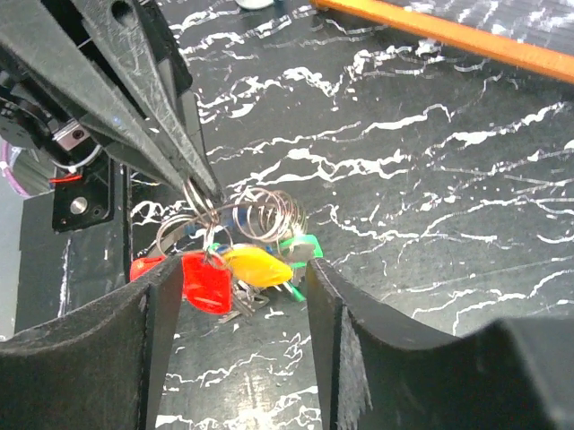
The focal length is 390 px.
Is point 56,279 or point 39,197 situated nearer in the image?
point 56,279

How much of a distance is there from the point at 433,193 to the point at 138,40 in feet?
0.938

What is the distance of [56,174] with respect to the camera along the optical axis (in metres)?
0.431

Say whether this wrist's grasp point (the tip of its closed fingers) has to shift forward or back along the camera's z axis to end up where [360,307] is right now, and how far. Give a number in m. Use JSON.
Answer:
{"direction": "back", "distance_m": 0.056}

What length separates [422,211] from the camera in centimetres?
35.0

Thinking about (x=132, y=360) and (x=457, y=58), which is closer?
(x=132, y=360)

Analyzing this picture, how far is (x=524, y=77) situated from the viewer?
0.389 metres

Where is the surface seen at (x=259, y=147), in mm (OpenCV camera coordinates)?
(-29, -70, 406)

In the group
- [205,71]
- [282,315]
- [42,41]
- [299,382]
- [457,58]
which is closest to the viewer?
[42,41]

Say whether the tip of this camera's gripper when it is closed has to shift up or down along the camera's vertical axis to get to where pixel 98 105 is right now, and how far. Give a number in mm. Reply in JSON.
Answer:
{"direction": "up", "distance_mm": 60}

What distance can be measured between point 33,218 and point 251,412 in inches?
12.53

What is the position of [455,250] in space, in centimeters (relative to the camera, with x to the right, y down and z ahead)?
(13.9, 3.0, 33.2)

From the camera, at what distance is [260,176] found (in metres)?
0.392

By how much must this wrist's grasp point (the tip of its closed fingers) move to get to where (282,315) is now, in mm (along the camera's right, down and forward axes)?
(13, 67, 183)

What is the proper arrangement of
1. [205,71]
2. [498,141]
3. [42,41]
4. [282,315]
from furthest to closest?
[205,71] > [498,141] > [282,315] > [42,41]

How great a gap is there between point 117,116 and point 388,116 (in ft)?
1.007

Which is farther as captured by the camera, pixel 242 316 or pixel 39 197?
pixel 39 197

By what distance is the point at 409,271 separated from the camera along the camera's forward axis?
33.0 cm

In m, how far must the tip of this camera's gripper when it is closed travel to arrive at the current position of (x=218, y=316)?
0.208

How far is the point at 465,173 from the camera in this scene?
35.8 centimetres

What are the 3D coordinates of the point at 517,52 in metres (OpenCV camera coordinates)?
(0.213, -0.150, 0.372)

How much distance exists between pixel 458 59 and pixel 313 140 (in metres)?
0.172

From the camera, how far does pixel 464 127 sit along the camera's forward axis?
0.377m

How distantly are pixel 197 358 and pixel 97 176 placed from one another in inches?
9.13

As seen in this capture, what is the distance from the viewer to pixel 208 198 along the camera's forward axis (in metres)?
0.162

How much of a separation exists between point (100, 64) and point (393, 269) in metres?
0.267

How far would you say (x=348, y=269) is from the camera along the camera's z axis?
33.9cm
